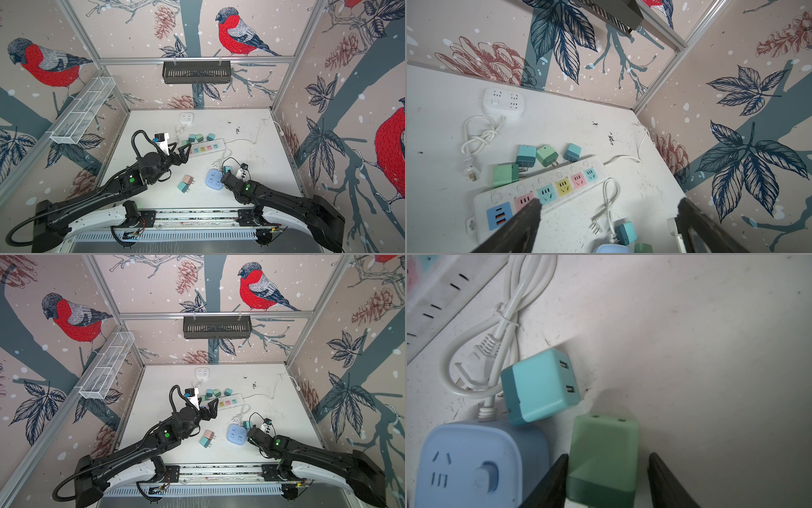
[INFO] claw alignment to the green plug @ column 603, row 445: left by 2 millimetres and up by 21 millimetres
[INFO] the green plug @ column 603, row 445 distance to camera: 79 millimetres
